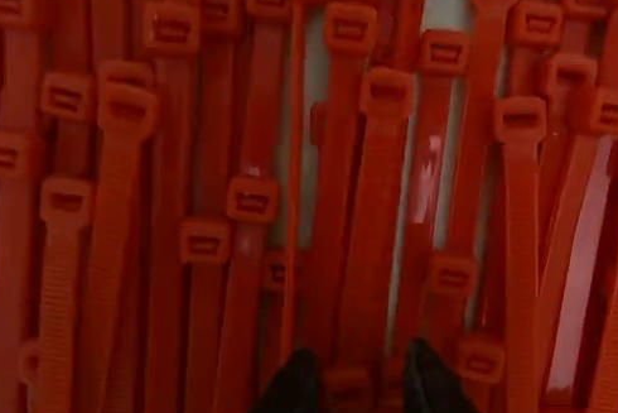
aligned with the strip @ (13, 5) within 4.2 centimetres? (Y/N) N
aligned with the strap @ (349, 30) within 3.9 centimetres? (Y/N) N
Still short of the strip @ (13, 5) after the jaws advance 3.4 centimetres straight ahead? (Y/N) N
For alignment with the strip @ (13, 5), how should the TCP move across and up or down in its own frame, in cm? It's 6.0 centimetres to the left and 6.4 centimetres up in the gripper's frame.
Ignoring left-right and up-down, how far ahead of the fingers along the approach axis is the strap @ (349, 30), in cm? 2.6 centimetres ahead.
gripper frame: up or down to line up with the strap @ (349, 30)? Move the gripper up.
